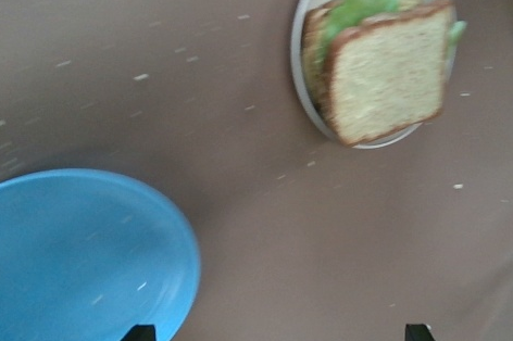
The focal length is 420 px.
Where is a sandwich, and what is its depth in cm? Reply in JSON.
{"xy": [374, 45], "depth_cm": 35.4}
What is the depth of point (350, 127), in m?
0.375
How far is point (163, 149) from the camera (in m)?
0.355
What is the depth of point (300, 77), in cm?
39.1
